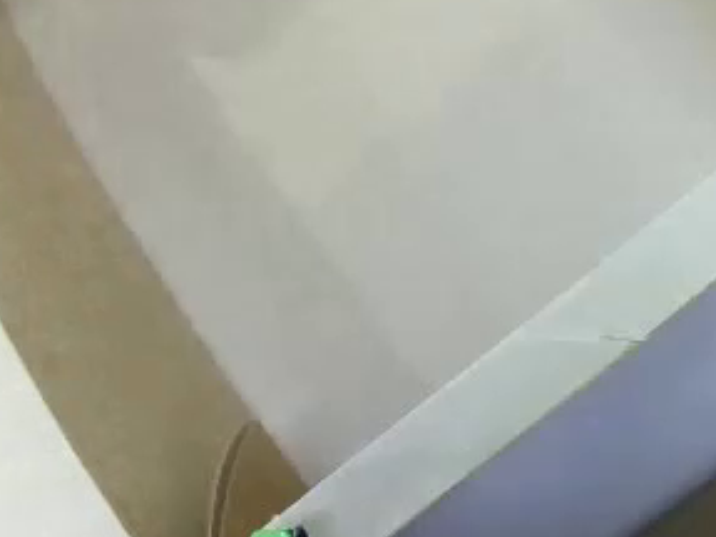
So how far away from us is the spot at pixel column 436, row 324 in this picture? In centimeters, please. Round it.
24 cm
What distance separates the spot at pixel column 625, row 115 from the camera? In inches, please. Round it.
9 in
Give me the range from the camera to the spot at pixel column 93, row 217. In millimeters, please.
252 mm
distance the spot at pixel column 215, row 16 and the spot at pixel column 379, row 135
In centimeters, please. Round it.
7 cm
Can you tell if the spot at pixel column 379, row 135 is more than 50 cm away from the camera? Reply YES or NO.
NO
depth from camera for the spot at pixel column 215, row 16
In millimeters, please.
267 mm
